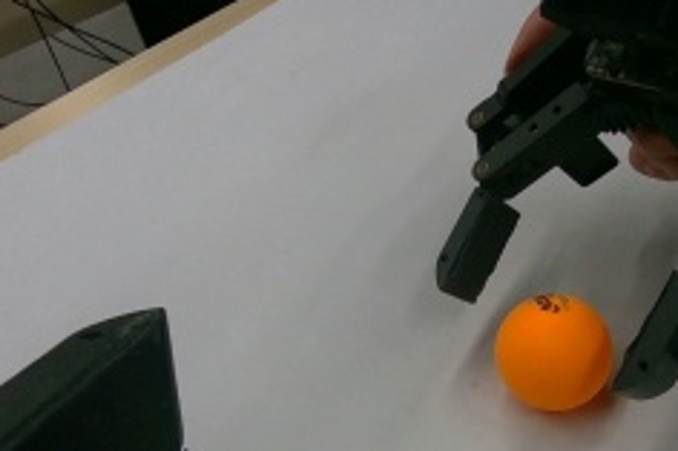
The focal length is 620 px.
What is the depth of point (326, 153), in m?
0.377
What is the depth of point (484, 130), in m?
0.240
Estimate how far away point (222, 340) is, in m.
0.268
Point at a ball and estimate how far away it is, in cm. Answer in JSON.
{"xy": [555, 354], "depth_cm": 19.9}
